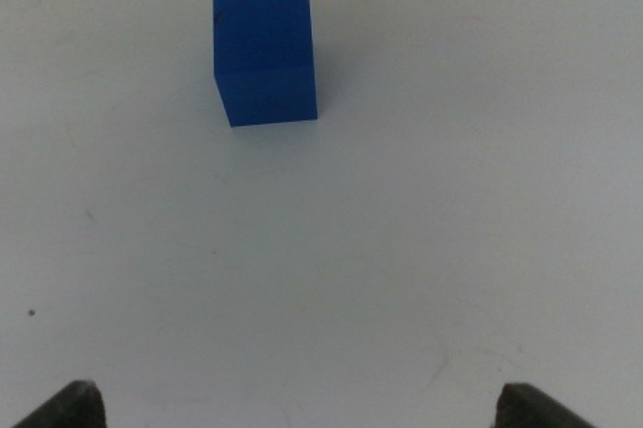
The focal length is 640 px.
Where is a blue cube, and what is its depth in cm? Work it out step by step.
Location: (262, 27)
Endpoints: (215, 64), (312, 57)
Apparent size = √((312 − 215)² + (64 − 57)²) = 97 px
Real size ≈ 4.8 cm
Depth = focal length × real size ÷ apparent size = 640 × 4.8 ÷ 97 = 31.7 cm
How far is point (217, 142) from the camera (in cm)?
36.0
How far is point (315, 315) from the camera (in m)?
0.317
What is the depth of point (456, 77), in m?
0.354
